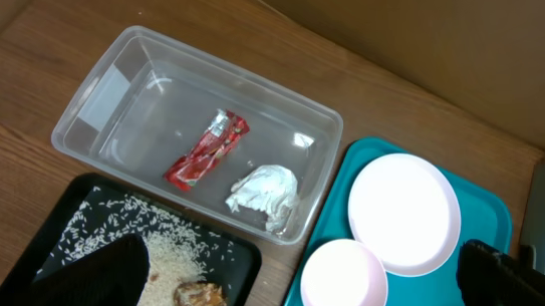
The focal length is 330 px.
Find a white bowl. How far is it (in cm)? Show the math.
Location: (404, 216)
Endpoints: (362, 170), (449, 256)
Size in pixels = √((449 − 362)² + (256 − 170)²) = 122 px
Actual size ≈ 19.0 cm
Depth = focal length × actual size ÷ size in pixels = 330 × 19.0 ÷ 122 = 51.4 cm
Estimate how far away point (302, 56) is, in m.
0.579
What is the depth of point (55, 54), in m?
0.501
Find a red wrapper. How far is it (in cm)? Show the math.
Location: (228, 127)
Endpoints: (177, 186), (237, 115)
Size in pixels = √((237 − 177)² + (186 − 115)²) = 93 px
Actual size ≈ 13.1 cm
Depth = focal length × actual size ÷ size in pixels = 330 × 13.1 ÷ 93 = 46.5 cm
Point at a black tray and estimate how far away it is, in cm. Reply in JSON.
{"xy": [233, 260], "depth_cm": 46.2}
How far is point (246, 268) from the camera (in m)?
0.462
